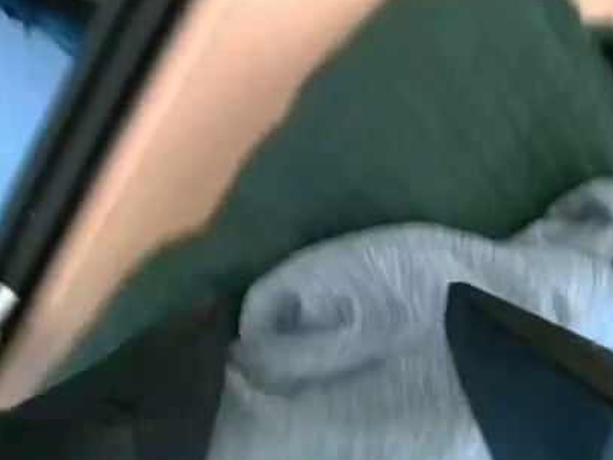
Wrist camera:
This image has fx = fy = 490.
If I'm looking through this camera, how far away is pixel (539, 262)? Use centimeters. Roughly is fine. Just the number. 13
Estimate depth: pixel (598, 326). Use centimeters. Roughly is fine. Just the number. 13
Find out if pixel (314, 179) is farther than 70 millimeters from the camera Yep.
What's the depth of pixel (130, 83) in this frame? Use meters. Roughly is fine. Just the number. 0.18
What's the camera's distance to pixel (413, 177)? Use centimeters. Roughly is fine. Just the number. 13
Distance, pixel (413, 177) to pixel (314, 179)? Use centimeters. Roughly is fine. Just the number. 3
